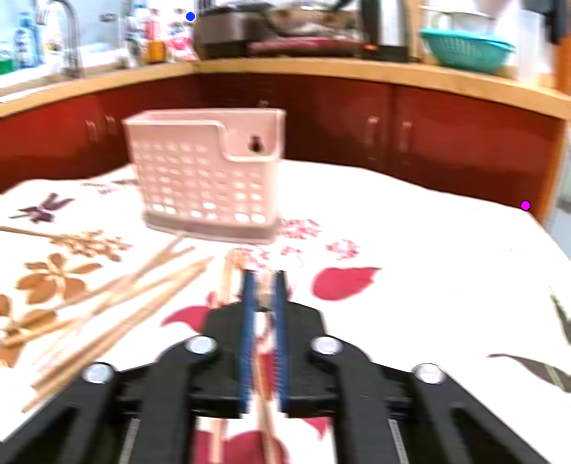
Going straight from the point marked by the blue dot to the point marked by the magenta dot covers 148.5 centimetres.
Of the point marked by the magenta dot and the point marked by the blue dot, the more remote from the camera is the point marked by the blue dot.
